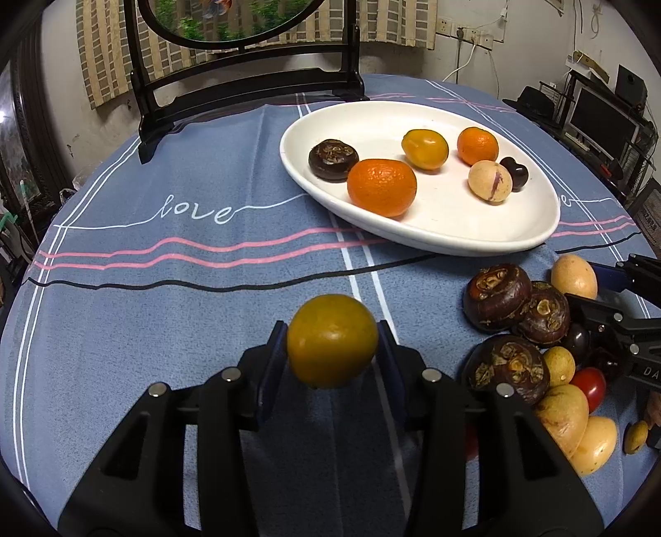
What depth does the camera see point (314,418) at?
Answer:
Roughly 0.097 m.
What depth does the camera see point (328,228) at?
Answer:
Roughly 0.167 m.
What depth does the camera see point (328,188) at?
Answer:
Roughly 0.187 m.
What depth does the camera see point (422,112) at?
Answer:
Roughly 0.266 m.
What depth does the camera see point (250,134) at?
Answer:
Roughly 0.272 m.
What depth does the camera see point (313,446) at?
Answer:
Roughly 0.088 m.
